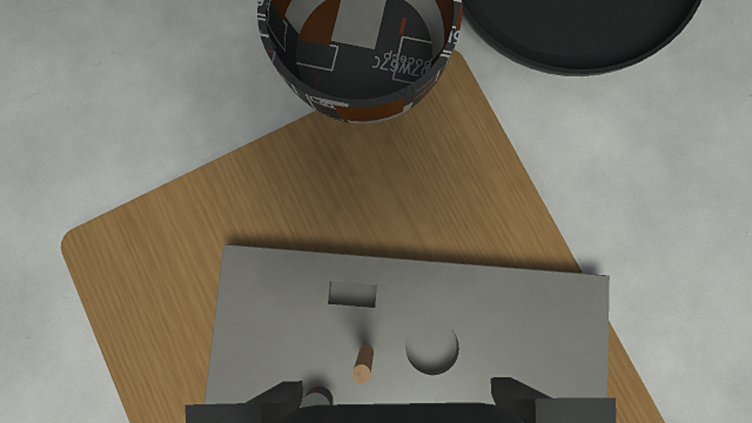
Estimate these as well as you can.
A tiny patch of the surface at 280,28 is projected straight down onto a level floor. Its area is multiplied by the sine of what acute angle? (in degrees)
8
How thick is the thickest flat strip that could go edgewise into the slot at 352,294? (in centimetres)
1.2
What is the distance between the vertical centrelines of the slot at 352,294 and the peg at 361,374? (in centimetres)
3.0
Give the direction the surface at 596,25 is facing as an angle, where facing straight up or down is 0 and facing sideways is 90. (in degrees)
0
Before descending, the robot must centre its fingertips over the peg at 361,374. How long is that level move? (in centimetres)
1.5
